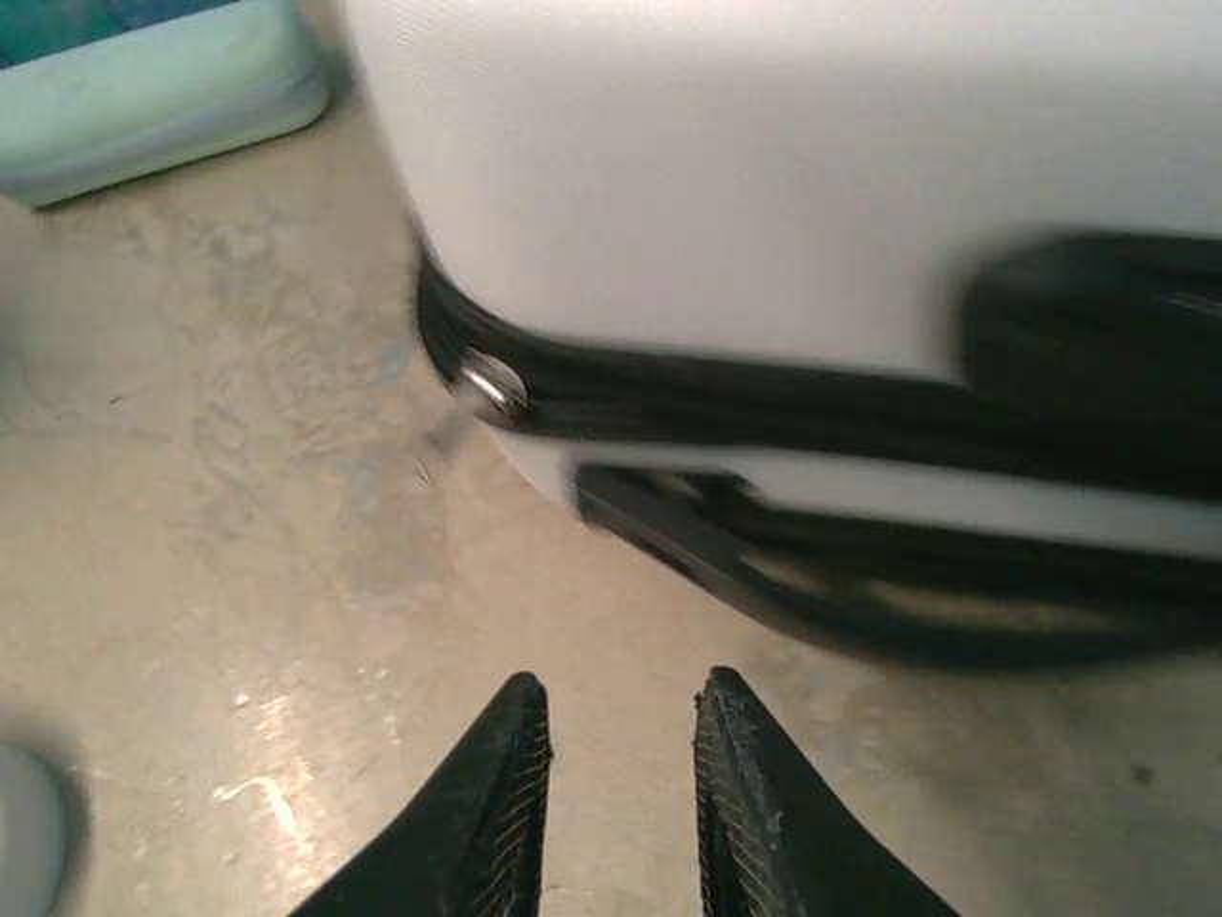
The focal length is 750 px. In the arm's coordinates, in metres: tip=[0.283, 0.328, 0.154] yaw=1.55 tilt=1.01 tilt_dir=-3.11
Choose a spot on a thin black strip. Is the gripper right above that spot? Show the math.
Thin black strip: at (592, 392)
Where the gripper would land: (663, 809)
Offset right in the picture ≈ -0.011 m
Offset up in the picture ≈ 0.080 m
Picture right, in the arm's axes = (cos(yaw), sin(yaw)) = (cos(1.55), sin(1.55)) = (0.021, 1.000)
Picture up, in the arm's axes = (-sin(yaw), cos(yaw)) = (-1.000, 0.021)
Move = offset right × picture right + offset up × picture up = -0.011 × (0.021, 1.000) + 0.080 × (-1.000, 0.021) = (-0.080, -0.009) m
Goal = tip + move = (0.283, 0.328) + (-0.080, -0.009) = (0.203, 0.319) m
Distance to move = √((-0.080)² + (-0.009)²) = 0.081 m
Lined up (within 0.02 m)? 0.081 ≥ 0.02, so no
